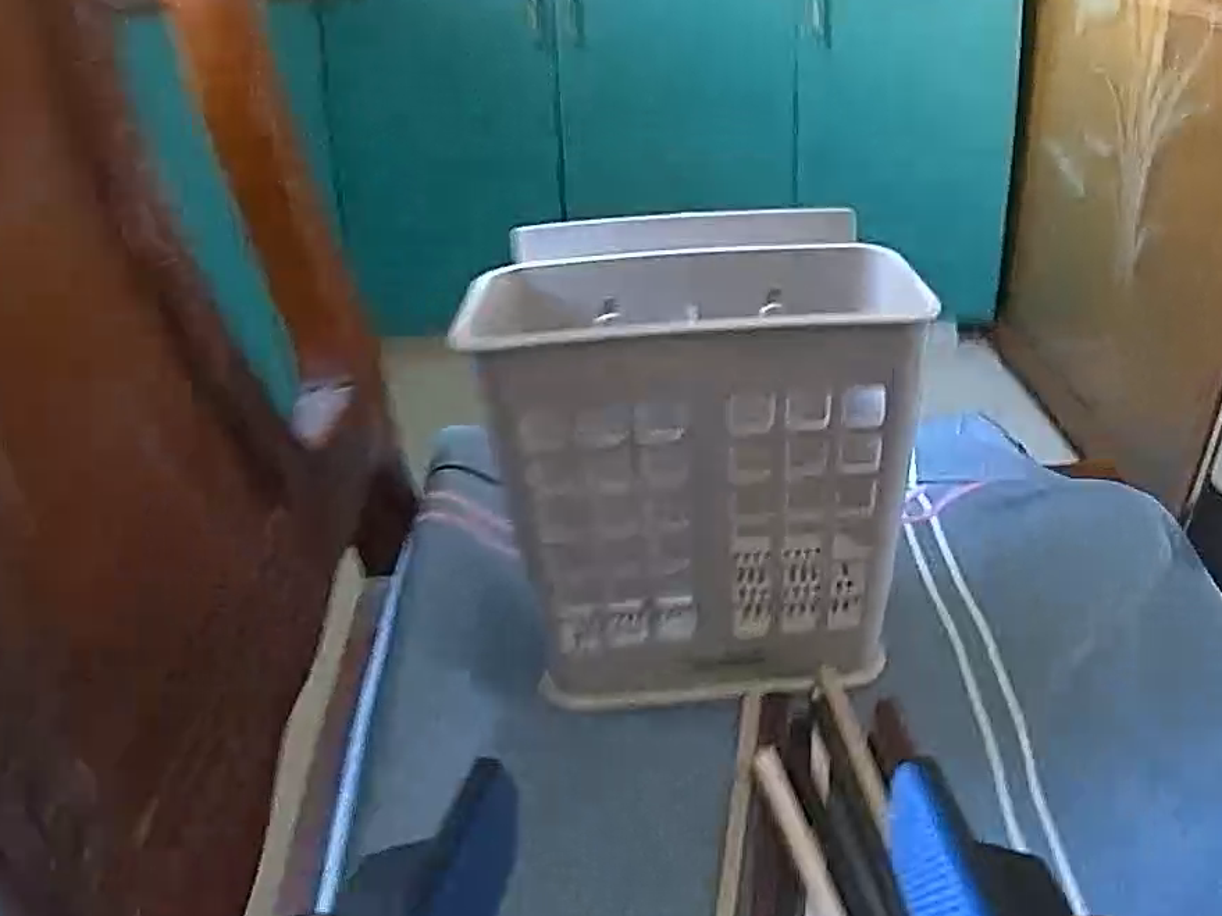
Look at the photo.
**Nudging the blue cloth at (1125, 670) so it sits further from the image's vertical centre line means moving it which way, left or right?**
right

**Is the part of the blue cloth at (1125, 670) lost if only the left half of the frame is kept?**
yes

